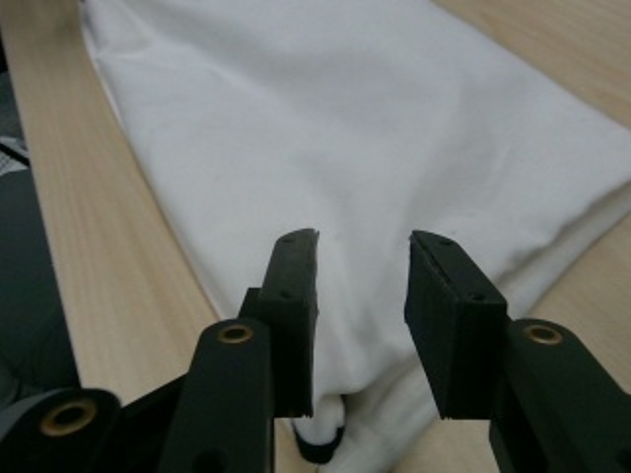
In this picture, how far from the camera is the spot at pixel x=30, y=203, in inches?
Depth: 14.8in.
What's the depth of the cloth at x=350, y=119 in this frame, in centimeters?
19.3cm or so.
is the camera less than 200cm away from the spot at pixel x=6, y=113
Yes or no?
Yes
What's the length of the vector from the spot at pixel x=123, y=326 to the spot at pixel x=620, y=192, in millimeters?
Somewhere around 197mm.
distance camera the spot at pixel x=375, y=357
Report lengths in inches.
The camera is 4.7in from the spot at pixel x=375, y=357.
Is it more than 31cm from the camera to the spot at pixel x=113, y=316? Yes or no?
No
